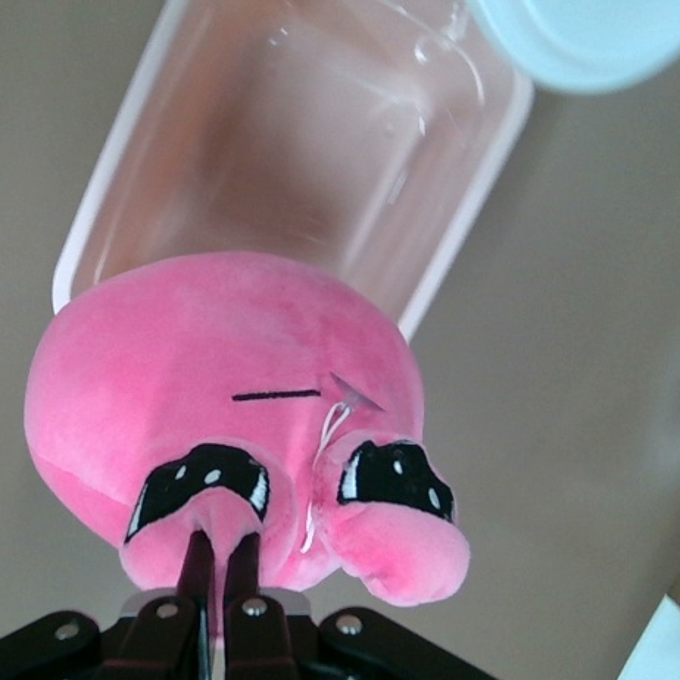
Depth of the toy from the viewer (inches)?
8
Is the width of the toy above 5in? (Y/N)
Y.
